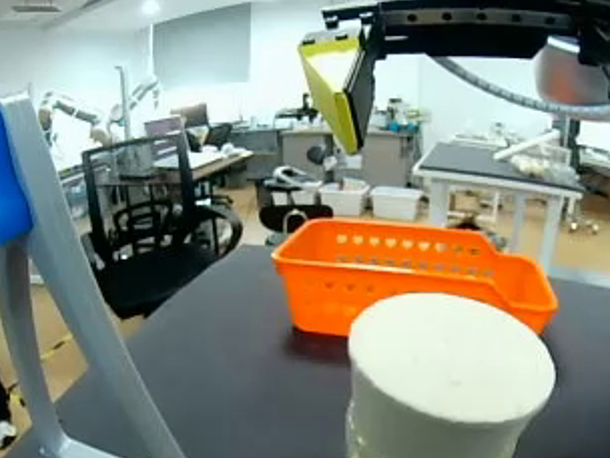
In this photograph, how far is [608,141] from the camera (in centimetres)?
414.8

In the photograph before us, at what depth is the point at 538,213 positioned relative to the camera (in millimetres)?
4010

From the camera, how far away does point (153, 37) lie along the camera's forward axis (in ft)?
18.616

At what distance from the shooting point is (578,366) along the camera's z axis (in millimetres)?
366

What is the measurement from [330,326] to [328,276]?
65mm

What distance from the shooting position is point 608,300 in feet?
1.689

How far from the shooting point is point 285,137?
393.7 cm

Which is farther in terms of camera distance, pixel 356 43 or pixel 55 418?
pixel 55 418

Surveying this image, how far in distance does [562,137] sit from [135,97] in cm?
446.4

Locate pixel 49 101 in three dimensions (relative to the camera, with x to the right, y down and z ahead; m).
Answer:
(-1.543, -0.874, 2.184)

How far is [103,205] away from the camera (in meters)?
1.527

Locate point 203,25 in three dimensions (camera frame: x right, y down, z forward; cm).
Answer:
(-146.9, -295.4, 544.6)

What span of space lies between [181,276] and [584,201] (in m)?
4.947

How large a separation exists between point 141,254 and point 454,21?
1.666 m

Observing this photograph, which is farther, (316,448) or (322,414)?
(322,414)

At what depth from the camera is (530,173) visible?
5.278ft

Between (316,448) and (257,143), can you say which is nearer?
(316,448)

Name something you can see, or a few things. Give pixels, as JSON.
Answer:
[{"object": "pale stopper", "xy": [448, 372]}]
